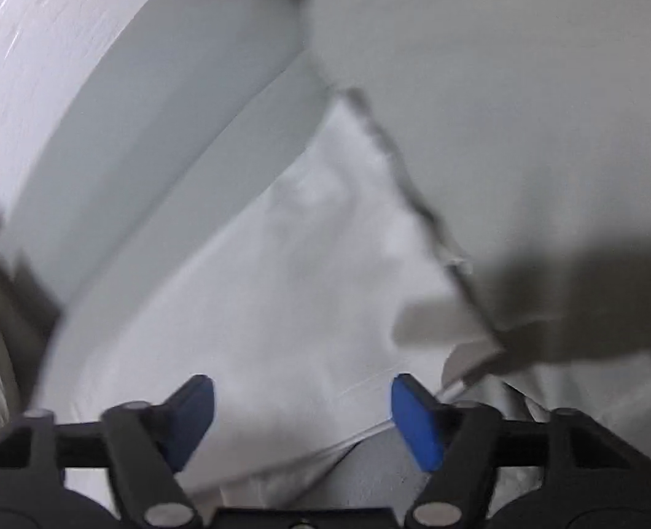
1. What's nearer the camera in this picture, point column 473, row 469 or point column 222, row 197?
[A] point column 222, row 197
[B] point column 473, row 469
B
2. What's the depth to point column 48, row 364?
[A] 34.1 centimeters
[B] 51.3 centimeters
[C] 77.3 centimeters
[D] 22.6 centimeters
C
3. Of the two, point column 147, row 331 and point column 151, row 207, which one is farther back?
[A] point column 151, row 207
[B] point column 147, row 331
A
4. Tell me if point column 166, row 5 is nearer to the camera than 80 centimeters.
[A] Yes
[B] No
A
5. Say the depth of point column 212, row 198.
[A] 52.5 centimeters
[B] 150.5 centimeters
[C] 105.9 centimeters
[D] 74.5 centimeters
A
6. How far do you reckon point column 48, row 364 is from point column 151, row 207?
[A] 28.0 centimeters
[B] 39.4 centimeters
B
